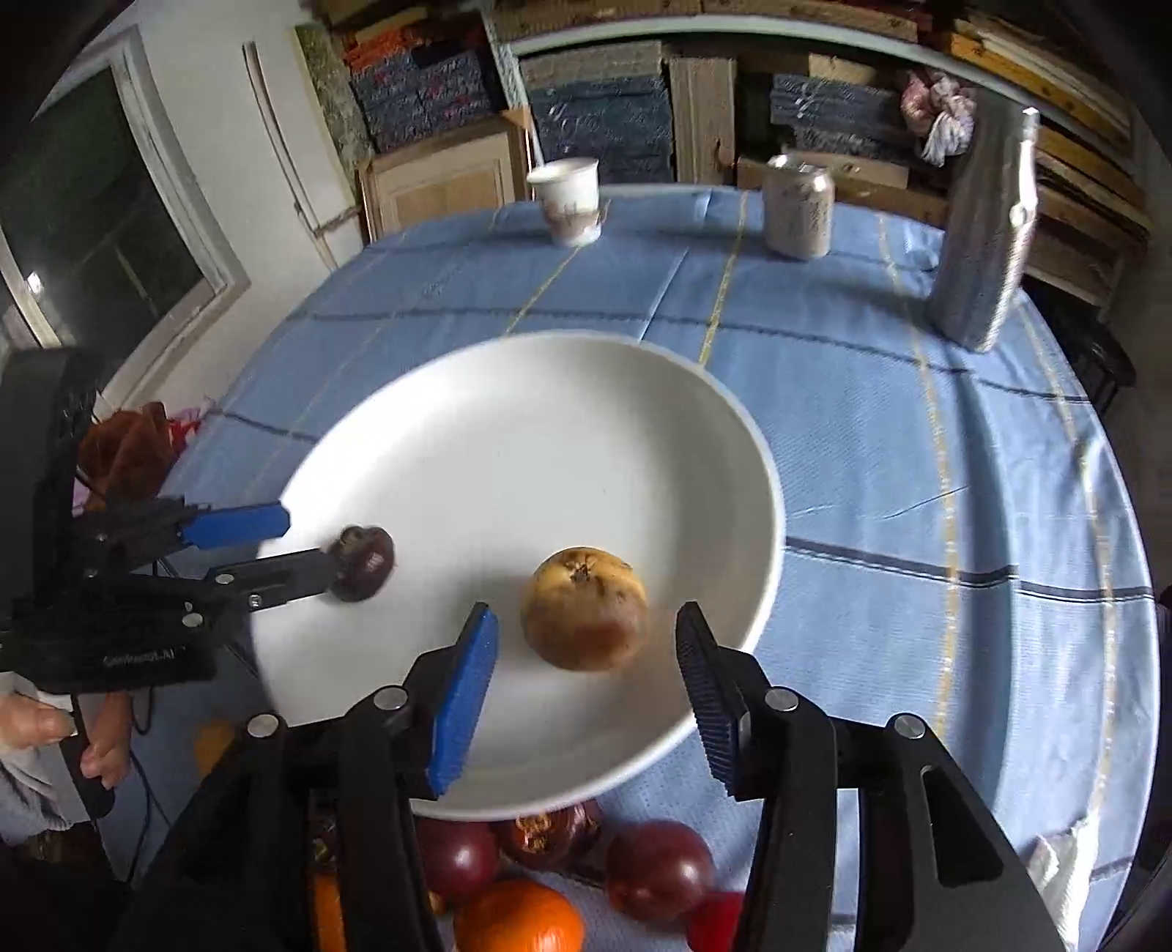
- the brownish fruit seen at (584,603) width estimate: 4 cm
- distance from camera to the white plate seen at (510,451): 25 cm
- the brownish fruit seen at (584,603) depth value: 14 cm
